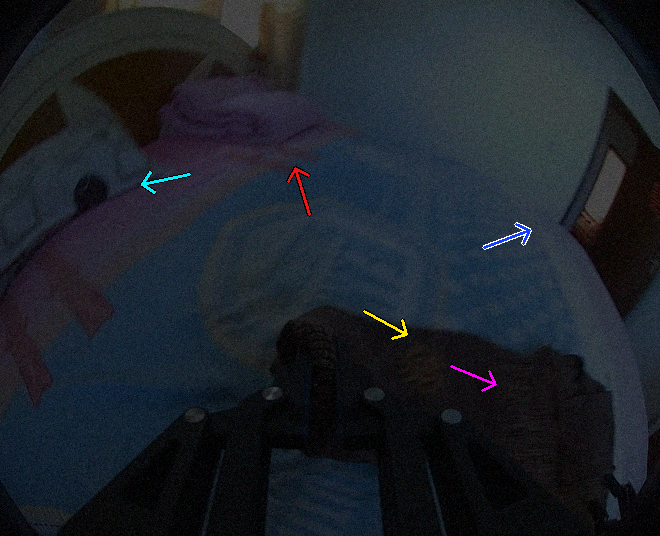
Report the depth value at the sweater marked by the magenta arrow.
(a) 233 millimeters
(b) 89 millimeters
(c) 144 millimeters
a
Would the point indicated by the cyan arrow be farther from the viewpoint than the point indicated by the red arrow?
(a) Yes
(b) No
b
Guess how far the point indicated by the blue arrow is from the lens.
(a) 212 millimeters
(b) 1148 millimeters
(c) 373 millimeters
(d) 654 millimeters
d
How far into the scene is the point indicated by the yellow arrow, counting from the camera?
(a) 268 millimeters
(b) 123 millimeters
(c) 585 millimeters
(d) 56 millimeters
a
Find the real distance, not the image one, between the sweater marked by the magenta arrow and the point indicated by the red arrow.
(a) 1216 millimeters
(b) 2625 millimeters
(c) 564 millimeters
c
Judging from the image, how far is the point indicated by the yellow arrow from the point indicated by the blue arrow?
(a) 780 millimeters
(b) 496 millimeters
a
